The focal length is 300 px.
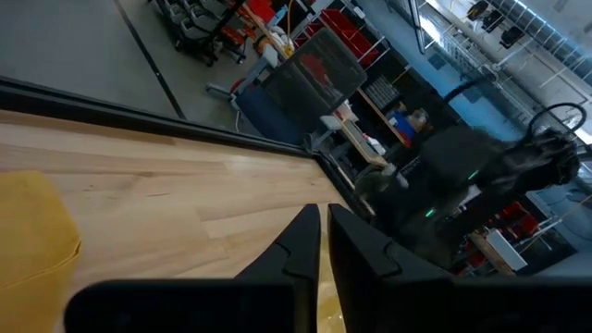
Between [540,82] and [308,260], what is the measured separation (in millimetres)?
4332

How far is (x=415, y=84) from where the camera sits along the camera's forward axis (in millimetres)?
3684

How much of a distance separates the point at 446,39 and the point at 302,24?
2012 mm

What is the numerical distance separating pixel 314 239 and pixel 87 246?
0.714ft

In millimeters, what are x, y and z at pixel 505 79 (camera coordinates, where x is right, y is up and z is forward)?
(2505, 1093, 3585)

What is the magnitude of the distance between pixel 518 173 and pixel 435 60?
397.4cm

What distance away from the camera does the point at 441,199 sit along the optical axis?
354 mm

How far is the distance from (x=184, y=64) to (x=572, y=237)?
4.293 meters

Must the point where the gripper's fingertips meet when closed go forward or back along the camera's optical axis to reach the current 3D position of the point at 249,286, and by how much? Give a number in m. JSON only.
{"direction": "back", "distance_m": 0.075}

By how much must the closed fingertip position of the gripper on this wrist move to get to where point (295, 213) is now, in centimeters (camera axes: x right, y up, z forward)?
(-1.5, -5.6, 40.5)

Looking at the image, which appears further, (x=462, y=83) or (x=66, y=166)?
(x=462, y=83)

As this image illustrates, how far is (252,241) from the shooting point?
0.371 metres

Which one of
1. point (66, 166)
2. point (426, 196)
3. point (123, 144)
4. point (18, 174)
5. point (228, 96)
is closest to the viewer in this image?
point (18, 174)

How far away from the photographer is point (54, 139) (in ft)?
0.839

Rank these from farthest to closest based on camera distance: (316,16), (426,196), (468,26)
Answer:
(468,26)
(316,16)
(426,196)

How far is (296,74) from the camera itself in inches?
70.43

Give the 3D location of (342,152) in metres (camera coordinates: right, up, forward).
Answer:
(0.360, 0.140, 2.442)

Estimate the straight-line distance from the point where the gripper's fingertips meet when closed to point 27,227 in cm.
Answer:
19.4

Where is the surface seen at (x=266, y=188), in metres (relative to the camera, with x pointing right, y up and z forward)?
(-0.052, -0.031, 0.495)

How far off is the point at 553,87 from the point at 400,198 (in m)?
4.041

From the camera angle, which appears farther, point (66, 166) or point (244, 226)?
point (244, 226)

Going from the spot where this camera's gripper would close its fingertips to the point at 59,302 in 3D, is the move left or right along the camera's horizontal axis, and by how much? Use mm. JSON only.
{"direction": "left", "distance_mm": 158}

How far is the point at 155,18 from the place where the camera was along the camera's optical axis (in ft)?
8.293

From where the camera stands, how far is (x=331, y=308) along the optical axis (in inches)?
15.27

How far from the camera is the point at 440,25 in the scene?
3705 millimetres

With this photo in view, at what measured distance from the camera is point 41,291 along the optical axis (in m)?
0.171

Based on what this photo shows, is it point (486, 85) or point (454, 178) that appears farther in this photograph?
point (486, 85)
